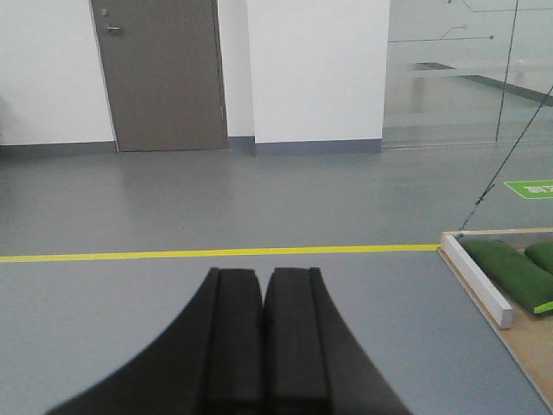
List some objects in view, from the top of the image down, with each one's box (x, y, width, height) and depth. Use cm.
- gray door: [91, 0, 136, 151]; 326.8 cm
- dark green cushion: [460, 239, 93, 75]; 145.2 cm
- dark green cushion: [525, 241, 28, 32]; 166.6 cm

